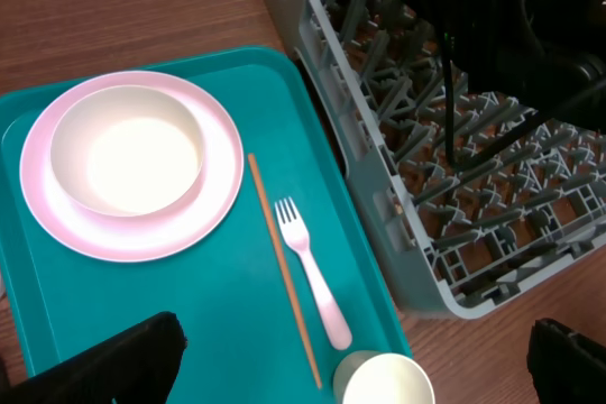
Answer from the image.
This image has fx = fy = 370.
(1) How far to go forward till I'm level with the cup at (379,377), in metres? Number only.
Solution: 0.12
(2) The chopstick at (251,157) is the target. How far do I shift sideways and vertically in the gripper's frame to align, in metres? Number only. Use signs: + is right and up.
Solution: -0.11, -0.05
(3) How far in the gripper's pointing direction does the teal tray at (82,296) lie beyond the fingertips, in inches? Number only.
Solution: 7
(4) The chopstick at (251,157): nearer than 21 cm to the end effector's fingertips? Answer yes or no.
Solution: no
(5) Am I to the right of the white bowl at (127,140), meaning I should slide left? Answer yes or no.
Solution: yes
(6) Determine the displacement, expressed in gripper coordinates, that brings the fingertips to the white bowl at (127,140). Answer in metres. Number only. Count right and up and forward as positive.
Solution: -0.22, -0.03, 0.27
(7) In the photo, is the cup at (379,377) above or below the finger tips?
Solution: below
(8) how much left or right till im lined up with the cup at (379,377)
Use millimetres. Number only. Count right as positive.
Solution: 19
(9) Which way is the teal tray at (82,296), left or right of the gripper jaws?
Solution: left
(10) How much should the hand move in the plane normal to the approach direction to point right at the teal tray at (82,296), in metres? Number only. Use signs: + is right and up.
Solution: -0.24, -0.14
